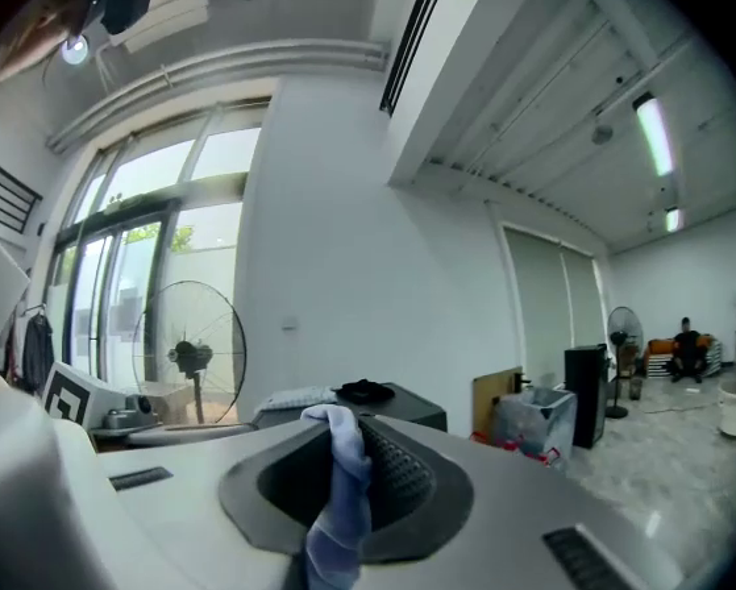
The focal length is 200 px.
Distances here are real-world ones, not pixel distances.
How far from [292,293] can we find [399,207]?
1096mm

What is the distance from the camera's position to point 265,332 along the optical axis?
1.141 m

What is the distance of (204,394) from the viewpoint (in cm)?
81.8

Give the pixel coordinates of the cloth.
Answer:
(335,527)

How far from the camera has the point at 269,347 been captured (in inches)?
44.33

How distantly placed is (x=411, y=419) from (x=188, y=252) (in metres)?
2.129

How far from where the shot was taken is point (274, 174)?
1.410 metres

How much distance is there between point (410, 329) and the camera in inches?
54.25

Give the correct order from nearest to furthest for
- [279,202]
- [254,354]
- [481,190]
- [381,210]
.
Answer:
[254,354] → [279,202] → [381,210] → [481,190]

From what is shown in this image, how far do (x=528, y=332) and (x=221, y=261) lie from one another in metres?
3.205

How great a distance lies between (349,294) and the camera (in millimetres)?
1329

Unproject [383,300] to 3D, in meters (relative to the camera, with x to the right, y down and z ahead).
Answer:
(0.110, 0.041, 1.379)

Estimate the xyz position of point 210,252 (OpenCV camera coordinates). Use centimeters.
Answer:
(-139.8, -41.4, 147.4)

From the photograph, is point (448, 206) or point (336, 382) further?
point (448, 206)

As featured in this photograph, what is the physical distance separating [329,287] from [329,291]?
2.7 cm

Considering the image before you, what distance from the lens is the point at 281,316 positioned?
46.77 inches

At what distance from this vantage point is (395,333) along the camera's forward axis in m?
1.345

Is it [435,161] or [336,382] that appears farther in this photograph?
[435,161]
